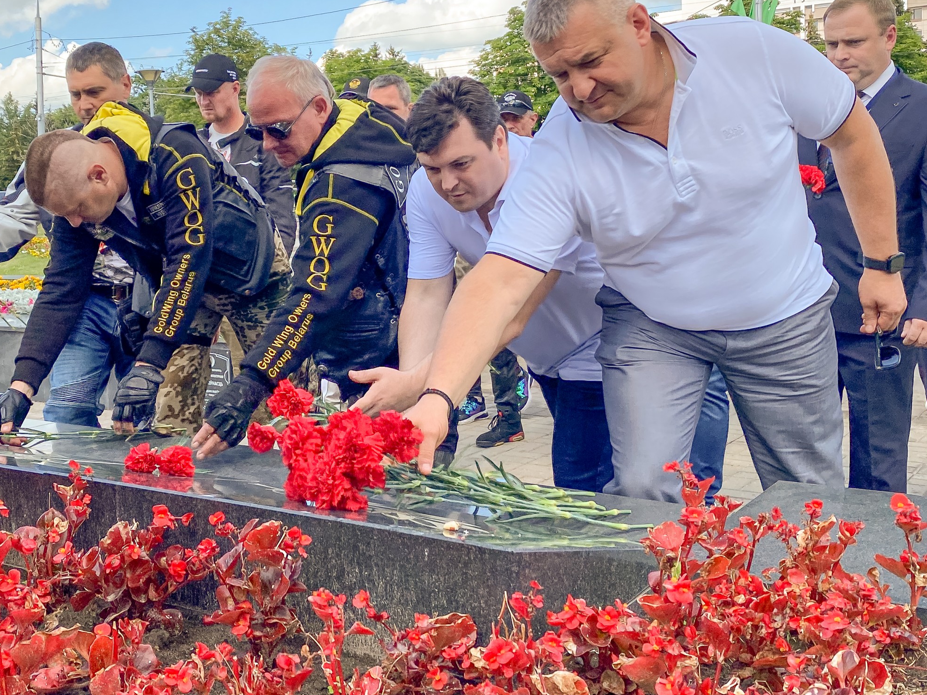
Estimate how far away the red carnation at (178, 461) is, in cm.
275.6
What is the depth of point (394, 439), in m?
2.24
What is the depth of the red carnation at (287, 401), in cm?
253.1
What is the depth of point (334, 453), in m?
2.31
